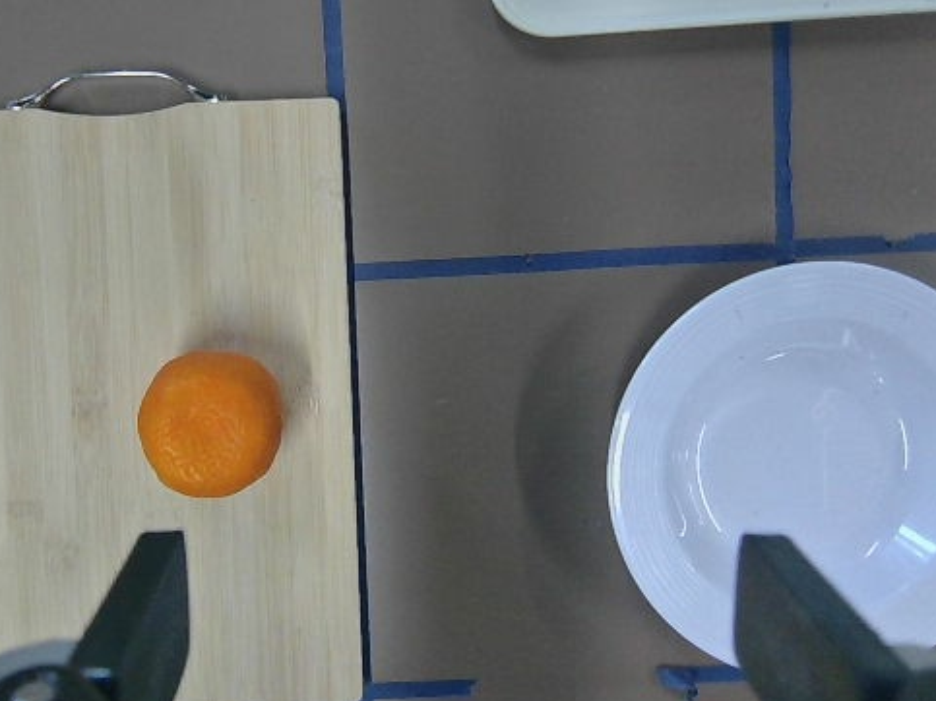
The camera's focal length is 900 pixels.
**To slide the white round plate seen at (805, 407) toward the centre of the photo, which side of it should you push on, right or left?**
right

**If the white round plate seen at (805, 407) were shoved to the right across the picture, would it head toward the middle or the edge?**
the edge

